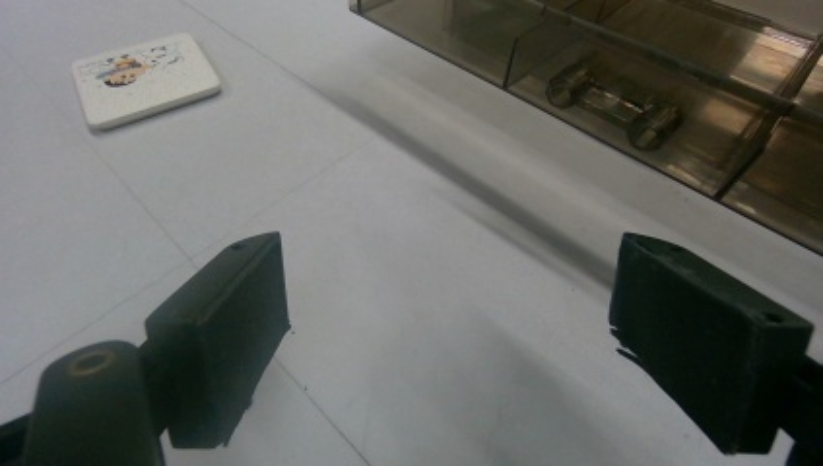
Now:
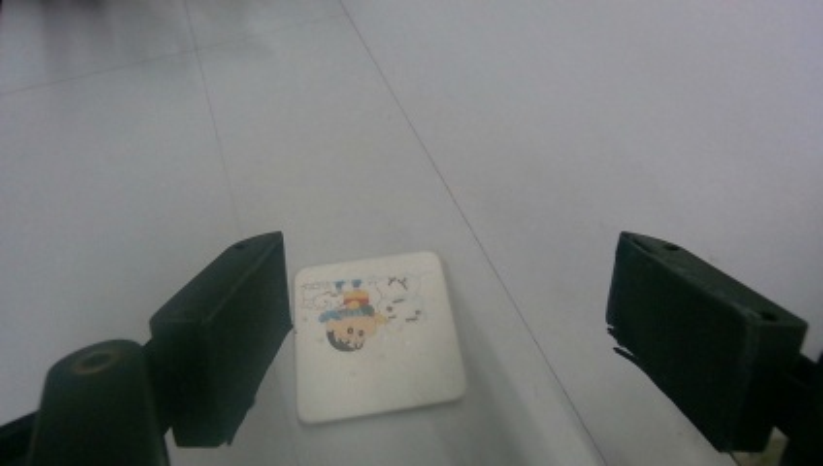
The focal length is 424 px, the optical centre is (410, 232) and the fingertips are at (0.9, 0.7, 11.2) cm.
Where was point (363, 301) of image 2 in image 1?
[132, 62]
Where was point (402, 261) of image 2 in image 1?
[162, 40]
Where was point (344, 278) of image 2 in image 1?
[113, 56]
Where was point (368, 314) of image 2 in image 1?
[135, 66]
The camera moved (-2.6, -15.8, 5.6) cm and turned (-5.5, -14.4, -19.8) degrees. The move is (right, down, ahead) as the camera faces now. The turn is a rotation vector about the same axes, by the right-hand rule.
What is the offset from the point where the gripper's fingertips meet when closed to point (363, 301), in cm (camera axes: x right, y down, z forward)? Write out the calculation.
In image 1: (132, 62)
Lens distortion: small
Corrected for the turn = (132, 62) rotated by (5.5, 14.4, 19.8) degrees = (327, -29)
Disparity in y = -29 − 301 = -330 px
Pixels from centre = -29 − 232 = -261 px
Depth = (focal length × move down − pixels from centre × move ahead) ÷ disparity = (424 × (-15.8) − (-261) × 5.6) ÷ (-330) = (-6699.2 − (-1461.6)) ÷ (-330) = -5237.6 ÷ (-330) = 15.9 cm
Right of the camera = (x − centre x) × depth ÷ focal length = (363 − 410) × 15.9 ÷ 424 = -1.8 cm
Down from the camera = (y − centre y) × depth ÷ focal length = (301 − 232) × 15.9 ÷ 424 = 2.6 cm
From the fingertips = (right, down, depth) − fingertips = (-1.8, 2.6, 15.9) − (0.9, 0.7, 11.2) = (-2.7, 1.9, 4.7) cm
Would closing now pinch that exact spot? no
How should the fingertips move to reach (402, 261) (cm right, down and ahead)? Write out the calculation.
In image 1: (162, 40)
Lens distortion: small
Corrected for the turn = (162, 40) rotated by (5.5, 14.4, 19.8) degrees = (358, -45)
Disparity in y = -45 − 261 = -306 px
Pixels from centre = -45 − 232 = -277 px
Depth = (focal length × move down − pixels from centre × move ahead) ÷ disparity = (424 × (-15.8) − (-277) × 5.6) ÷ (-306) = (-6699.2 − (-1551.2)) ÷ (-306) = -5148 ÷ (-306) = 16.8 cm
Right of the camera = (x − centre x) × depth ÷ focal length = (402 − 410) × 16.8 ÷ 424 = -0.3 cm
Down from the camera = (y − centre y) × depth ÷ focal length = (261 − 232) × 16.8 ÷ 424 = 1.1 cm
From the fingertips = (right, down, depth) − fingertips = (-0.3, 1.1, 16.8) − (0.9, 0.7, 11.2) = (-1.2, 0.4, 5.6) cm
Would closing now pinch that exact spot? no
